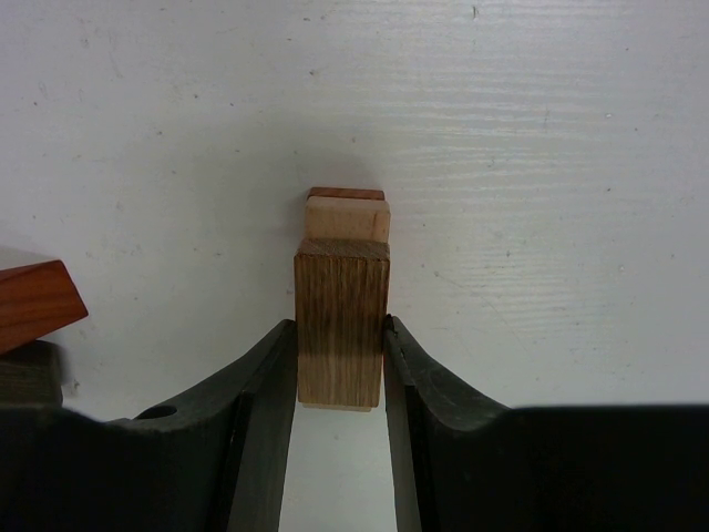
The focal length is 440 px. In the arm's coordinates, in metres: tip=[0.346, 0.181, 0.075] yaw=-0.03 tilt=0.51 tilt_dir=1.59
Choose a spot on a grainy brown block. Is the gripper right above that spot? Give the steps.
Grainy brown block: at (340, 274)
Spot straight below the gripper: (341, 325)
Error right in the picture ~ 0.000 m
Error up in the picture ~ 0.021 m
Picture right, in the arm's axes = (cos(yaw), sin(yaw)) = (cos(-0.03), sin(-0.03)) = (1.000, -0.030)
Picture up, in the arm's axes = (-sin(yaw), cos(yaw)) = (0.030, 1.000)
Move = error right * picture right + error up * picture up = 0.000 * (1.000, -0.030) + 0.021 * (0.030, 1.000) = (0.001, 0.021) m
New position = tip + move = (0.346, 0.181) + (0.001, 0.021) = (0.347, 0.202) m
Length of the move = sqrt(0.001**2 + 0.021**2) = 0.021 m
Lined up (within 0.02 m)? 0.021 >= 0.02, so no
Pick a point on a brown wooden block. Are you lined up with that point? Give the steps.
Brown wooden block: at (40, 299)
Spot straight below the gripper: (341, 325)
Error right in the picture ~ -0.135 m
Error up in the picture ~ -0.008 m (measured parallel to the ground, though from here the point appears above the landing spot)
Picture right, in the arm's axes = (cos(yaw), sin(yaw)) = (cos(-0.03), sin(-0.03)) = (1.000, -0.030)
Picture up, in the arm's axes = (-sin(yaw), cos(yaw)) = (0.030, 1.000)
Move = error right * picture right + error up * picture up = -0.135 * (1.000, -0.030) + (-0.008) * (0.030, 1.000) = (-0.135, -0.004) m
New position = tip + move = (0.346, 0.181) + (-0.135, -0.004) = (0.211, 0.177) m
Length of the move = sqrt((-0.135)**2 + (-0.004)**2) = 0.135 m
Lined up (within 0.02 m)? 0.135 >= 0.02, so no
